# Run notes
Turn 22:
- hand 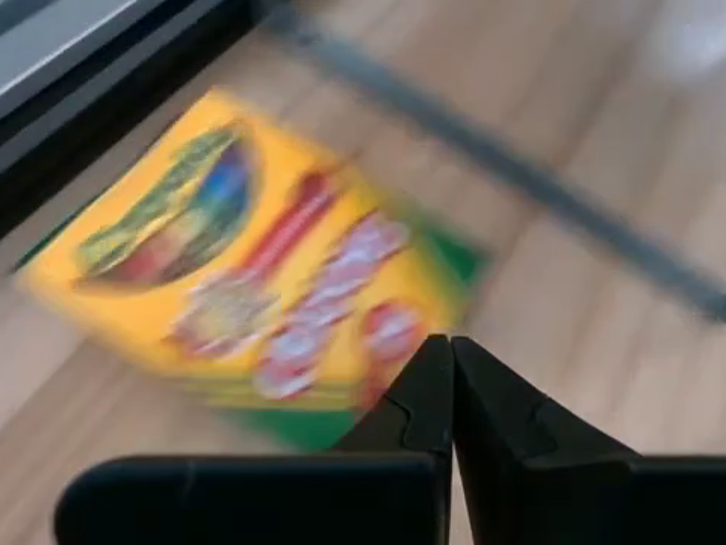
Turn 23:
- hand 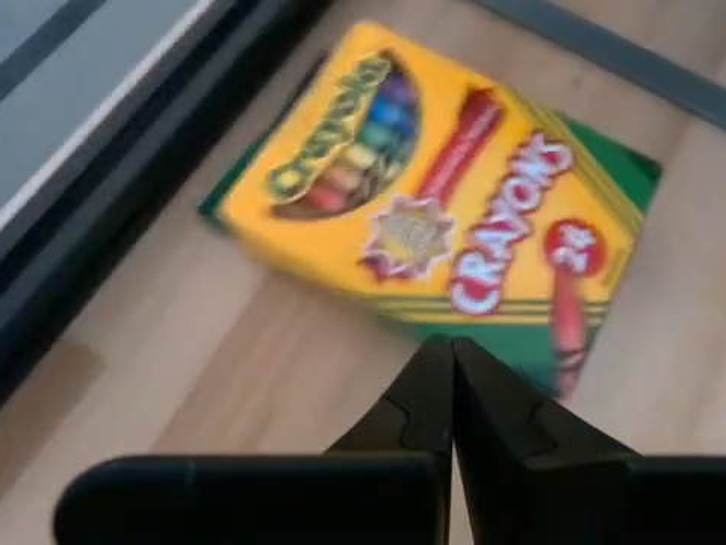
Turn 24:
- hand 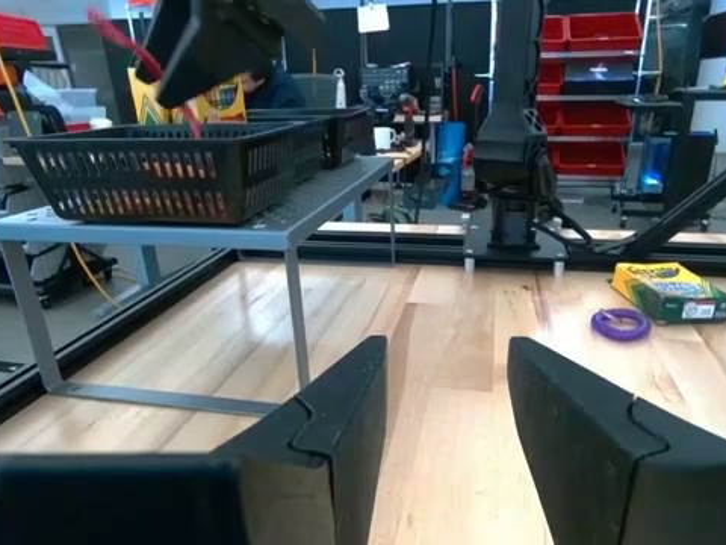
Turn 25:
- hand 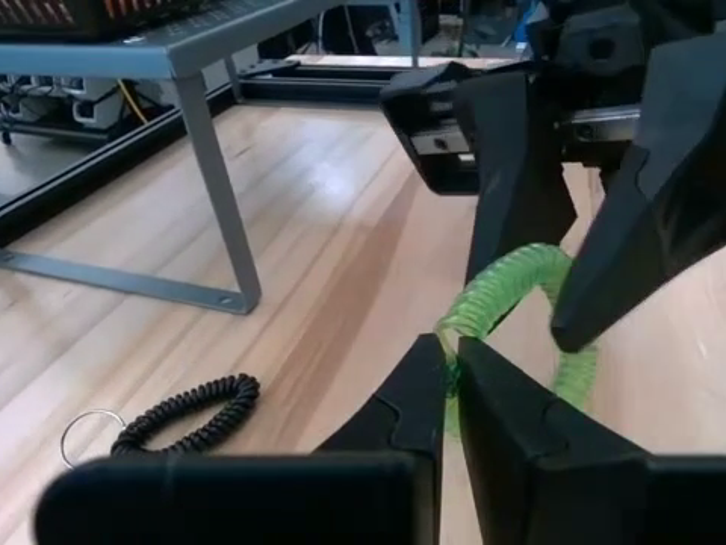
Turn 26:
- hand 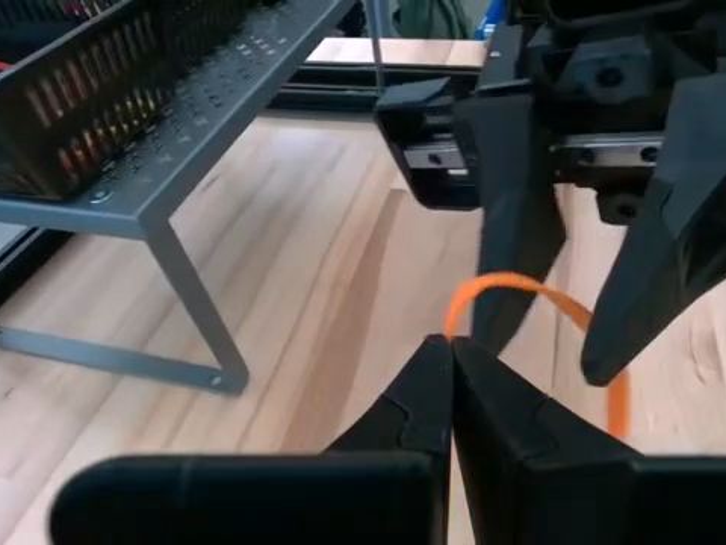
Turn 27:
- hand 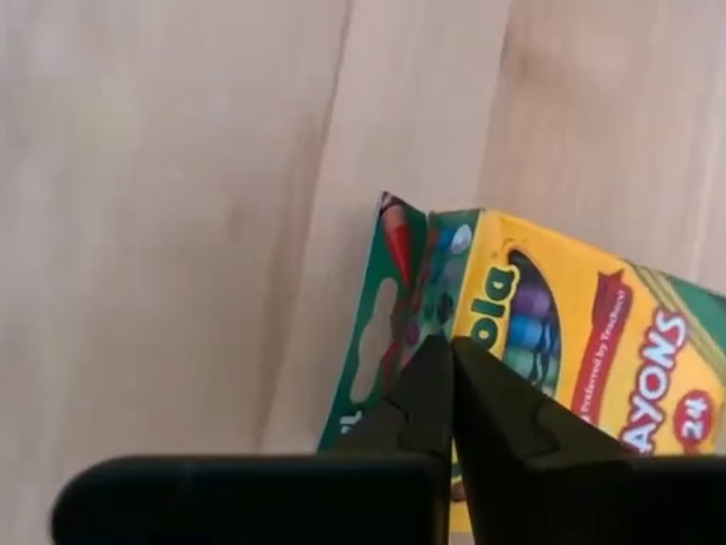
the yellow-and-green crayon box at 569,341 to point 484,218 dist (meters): 0.04
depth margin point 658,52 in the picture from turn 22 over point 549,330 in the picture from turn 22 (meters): 0.06
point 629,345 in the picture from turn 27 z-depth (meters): 0.12
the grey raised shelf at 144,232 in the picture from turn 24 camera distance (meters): 0.32
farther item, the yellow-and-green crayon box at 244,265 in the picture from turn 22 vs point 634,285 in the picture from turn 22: point 634,285 in the picture from turn 22
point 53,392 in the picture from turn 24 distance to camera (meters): 0.40
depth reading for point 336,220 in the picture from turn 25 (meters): 0.34
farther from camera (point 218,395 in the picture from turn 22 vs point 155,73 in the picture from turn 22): point 155,73 in the picture from turn 22
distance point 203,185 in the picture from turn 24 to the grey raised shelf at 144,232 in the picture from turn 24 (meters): 0.05
